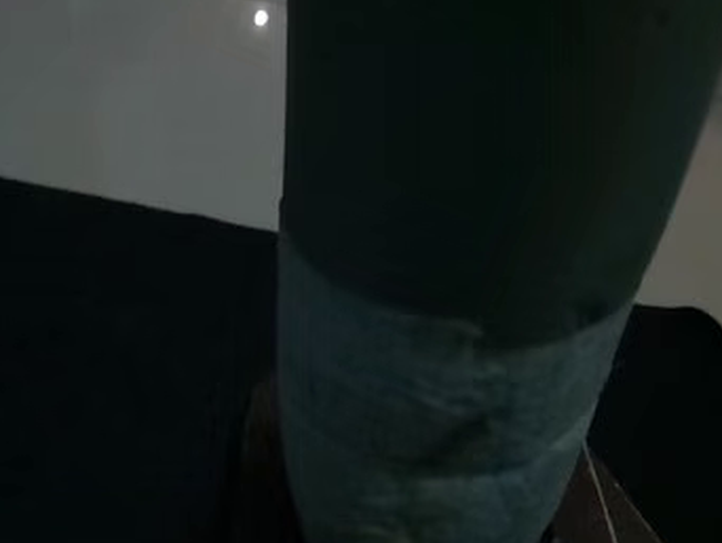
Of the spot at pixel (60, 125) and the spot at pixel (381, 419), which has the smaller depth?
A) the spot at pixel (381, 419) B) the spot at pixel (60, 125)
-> A)
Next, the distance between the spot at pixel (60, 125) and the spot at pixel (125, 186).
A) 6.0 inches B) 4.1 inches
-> B)
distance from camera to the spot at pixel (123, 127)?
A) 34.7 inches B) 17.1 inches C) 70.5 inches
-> A)
